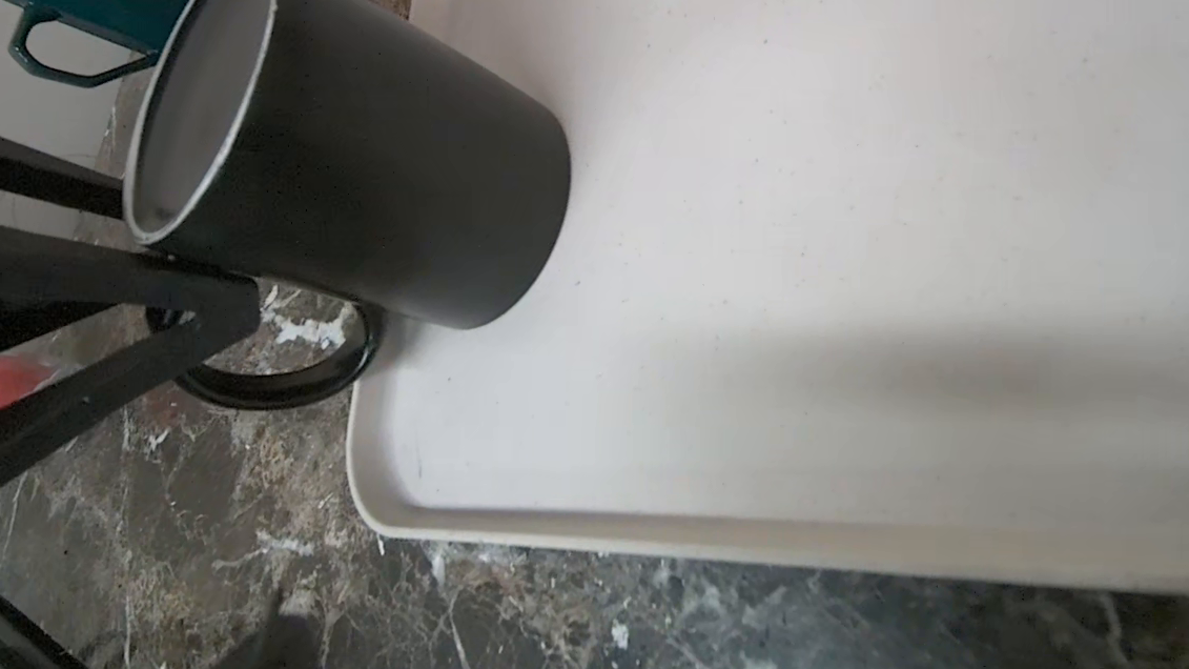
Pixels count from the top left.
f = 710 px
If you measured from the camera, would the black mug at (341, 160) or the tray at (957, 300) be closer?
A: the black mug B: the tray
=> B
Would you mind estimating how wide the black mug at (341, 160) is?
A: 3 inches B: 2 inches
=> A
